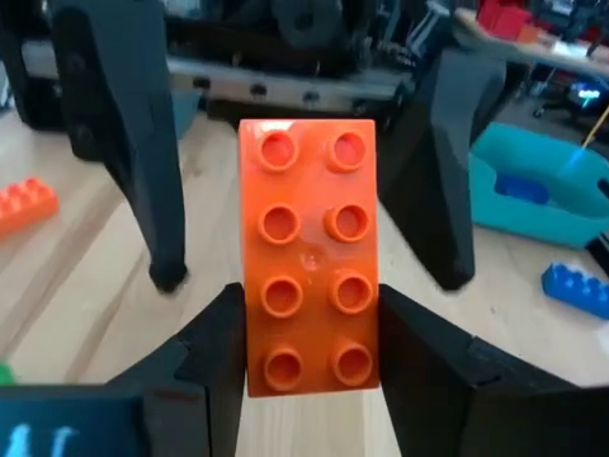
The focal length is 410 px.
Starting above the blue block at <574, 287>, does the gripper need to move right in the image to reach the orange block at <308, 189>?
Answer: No
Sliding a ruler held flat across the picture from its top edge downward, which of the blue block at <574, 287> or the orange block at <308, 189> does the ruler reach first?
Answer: The orange block
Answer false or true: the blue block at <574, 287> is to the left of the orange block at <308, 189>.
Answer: False
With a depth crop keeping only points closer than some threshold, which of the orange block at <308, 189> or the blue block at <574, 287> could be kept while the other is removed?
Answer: The orange block
